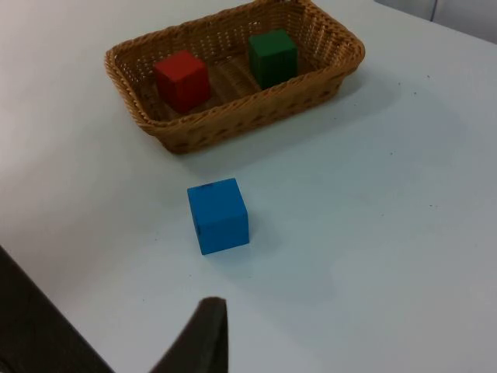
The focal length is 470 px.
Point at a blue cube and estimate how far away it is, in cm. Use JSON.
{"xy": [218, 215], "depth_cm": 44.1}
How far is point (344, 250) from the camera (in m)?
0.469
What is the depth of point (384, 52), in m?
0.688
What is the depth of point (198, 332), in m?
0.097
